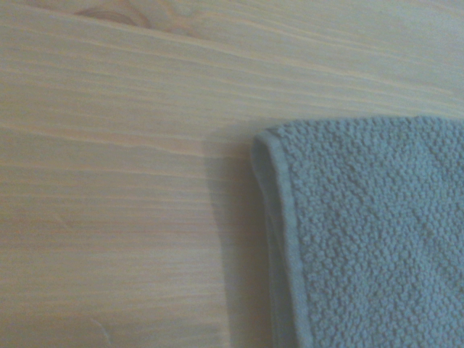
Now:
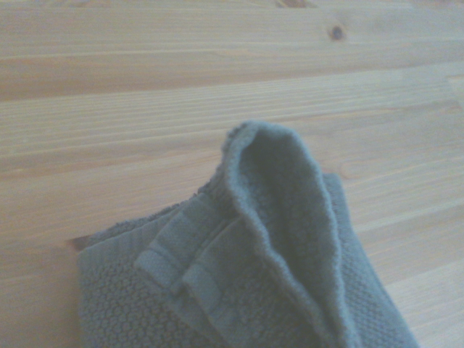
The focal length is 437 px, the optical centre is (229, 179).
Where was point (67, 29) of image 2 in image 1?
out of view
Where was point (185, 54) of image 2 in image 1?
out of view
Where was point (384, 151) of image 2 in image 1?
out of view
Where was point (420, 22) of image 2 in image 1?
out of view
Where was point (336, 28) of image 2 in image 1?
out of view
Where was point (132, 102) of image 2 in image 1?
out of view
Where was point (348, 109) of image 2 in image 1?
out of view
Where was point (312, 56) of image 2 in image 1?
out of view
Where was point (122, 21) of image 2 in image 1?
out of view
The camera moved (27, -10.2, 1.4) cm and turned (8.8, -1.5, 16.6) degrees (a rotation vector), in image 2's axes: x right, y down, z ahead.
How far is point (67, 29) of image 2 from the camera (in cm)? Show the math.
Same point in image 1: out of view, so can't triangulate
Estimated depth ≈ 34.2 cm
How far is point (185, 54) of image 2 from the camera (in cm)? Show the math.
Same point in image 1: out of view, so can't triangulate
Estimated depth ≈ 37.2 cm
